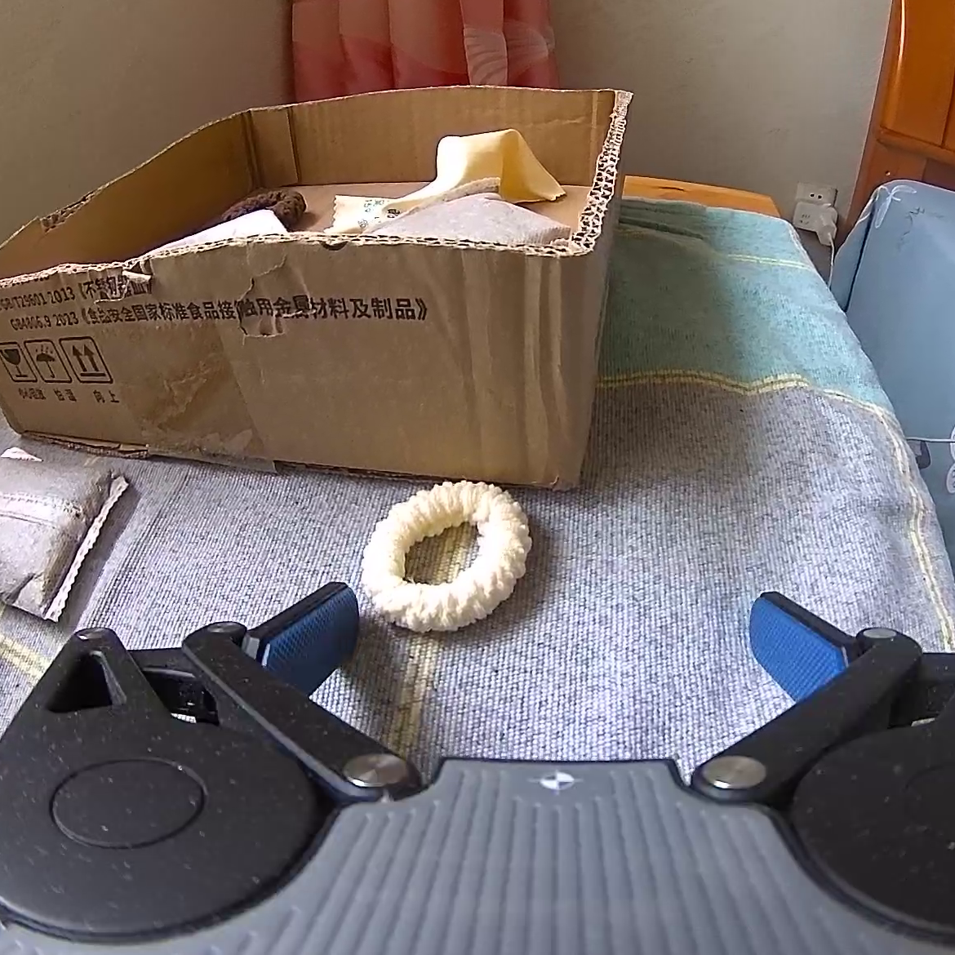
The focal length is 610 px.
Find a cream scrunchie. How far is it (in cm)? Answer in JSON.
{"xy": [420, 606], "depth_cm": 14.3}
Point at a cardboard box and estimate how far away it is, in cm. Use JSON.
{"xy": [447, 360], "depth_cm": 14.5}
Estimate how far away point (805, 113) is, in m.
0.988
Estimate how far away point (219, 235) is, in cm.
24.6
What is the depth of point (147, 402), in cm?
16.7
